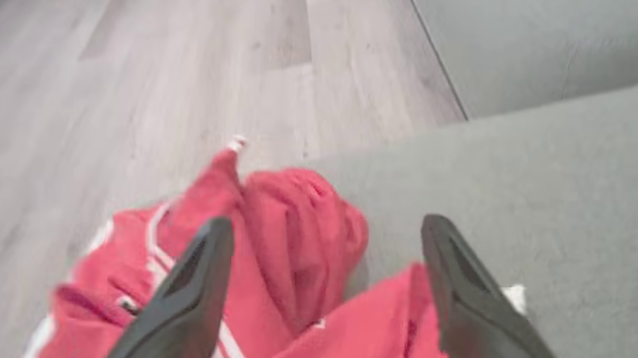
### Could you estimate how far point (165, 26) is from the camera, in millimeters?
Roughly 1507 mm

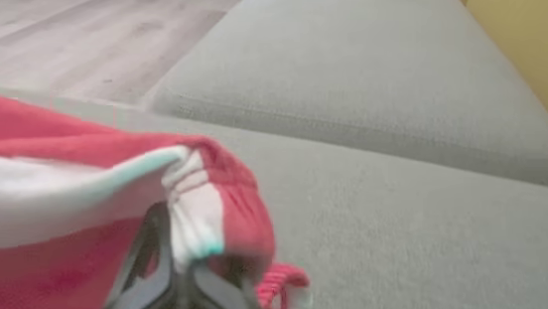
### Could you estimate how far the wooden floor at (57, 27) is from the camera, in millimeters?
Roughly 1978 mm

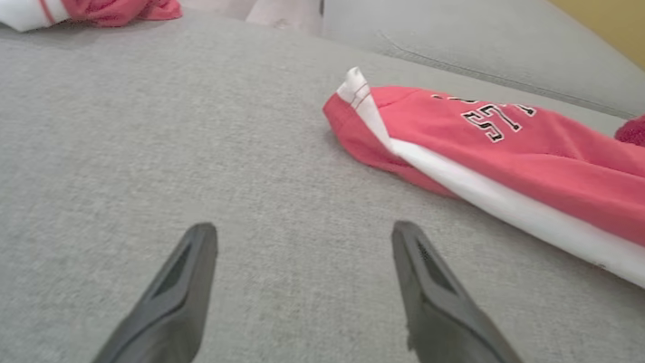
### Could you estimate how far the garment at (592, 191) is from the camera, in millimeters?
Roughly 223 mm

